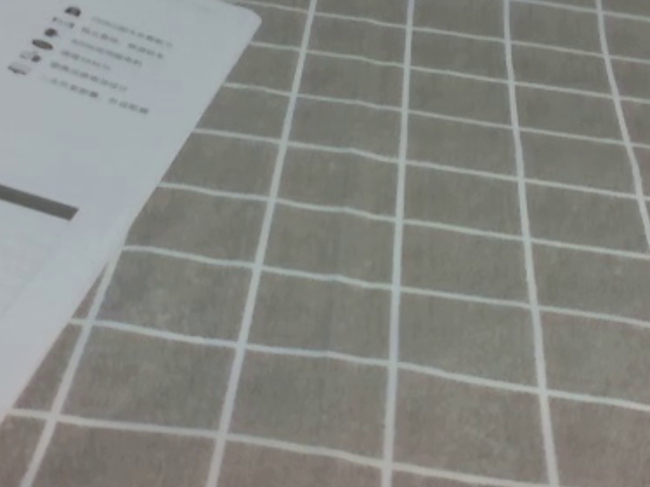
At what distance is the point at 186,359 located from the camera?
13.26 inches

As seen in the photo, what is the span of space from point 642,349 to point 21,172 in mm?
234

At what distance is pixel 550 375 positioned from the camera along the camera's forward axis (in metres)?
0.36

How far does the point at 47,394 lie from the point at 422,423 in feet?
0.38

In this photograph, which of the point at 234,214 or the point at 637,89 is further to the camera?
the point at 637,89

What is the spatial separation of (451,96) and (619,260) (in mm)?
124

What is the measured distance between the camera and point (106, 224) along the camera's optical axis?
37.8cm

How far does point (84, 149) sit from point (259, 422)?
14.4 centimetres

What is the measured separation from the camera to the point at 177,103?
0.45 m

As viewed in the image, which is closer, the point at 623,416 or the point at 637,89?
the point at 623,416

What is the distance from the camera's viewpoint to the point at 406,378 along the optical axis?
1.141ft

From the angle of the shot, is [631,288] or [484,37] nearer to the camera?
[631,288]

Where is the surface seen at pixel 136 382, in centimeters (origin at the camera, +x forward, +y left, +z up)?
(32.6, 5.9, -4.3)

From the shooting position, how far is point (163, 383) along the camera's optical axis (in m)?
0.33

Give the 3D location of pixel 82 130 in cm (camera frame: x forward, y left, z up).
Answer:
(41.6, 9.6, 4.4)

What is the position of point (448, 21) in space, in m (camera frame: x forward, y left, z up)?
(0.553, -0.064, 0.116)

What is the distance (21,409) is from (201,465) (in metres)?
0.06

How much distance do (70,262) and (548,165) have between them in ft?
0.71

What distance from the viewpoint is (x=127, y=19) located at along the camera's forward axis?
49.0 centimetres

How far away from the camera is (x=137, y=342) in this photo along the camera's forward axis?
1.113 ft

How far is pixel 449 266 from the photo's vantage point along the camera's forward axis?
398 mm
